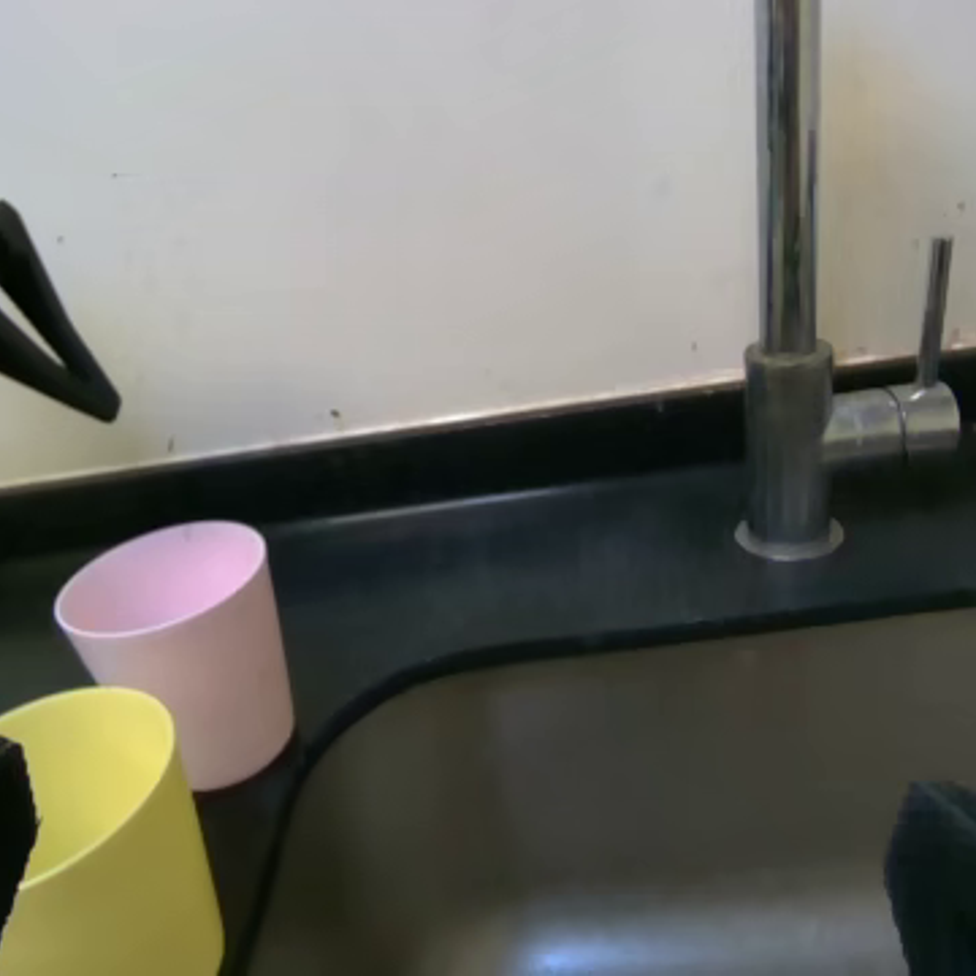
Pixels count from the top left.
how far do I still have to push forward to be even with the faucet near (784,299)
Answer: approximately 11.7 in
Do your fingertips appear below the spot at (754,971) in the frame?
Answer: no
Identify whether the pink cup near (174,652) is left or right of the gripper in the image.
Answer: left
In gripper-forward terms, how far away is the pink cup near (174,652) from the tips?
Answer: approximately 6.6 in
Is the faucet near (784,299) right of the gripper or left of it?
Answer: right
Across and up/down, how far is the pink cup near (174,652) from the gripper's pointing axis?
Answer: left by 3.9 in, down by 4.4 in
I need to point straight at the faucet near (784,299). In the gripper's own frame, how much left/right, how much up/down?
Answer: right by 5.1 in, down by 1.0 in
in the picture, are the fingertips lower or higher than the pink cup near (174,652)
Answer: lower
